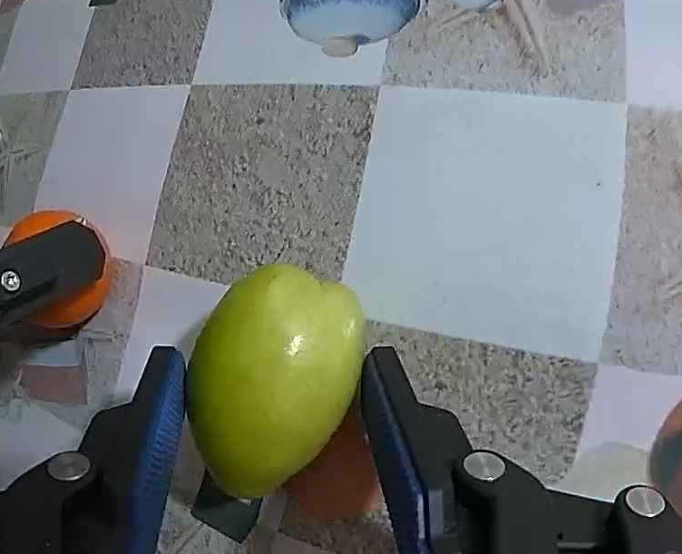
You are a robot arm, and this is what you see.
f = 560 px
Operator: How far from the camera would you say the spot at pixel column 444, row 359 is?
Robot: Depth: 0.131 m.
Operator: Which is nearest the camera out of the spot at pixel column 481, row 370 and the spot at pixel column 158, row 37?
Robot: The spot at pixel column 481, row 370 is the nearer one.
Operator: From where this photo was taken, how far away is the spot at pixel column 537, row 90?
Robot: Roughly 0.130 m from the viewpoint.
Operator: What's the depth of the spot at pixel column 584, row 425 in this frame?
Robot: It's 0.116 m away.
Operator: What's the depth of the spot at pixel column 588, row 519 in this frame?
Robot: I'd say 0.074 m.
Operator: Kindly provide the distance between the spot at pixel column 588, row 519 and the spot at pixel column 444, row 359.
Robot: roughly 0.062 m
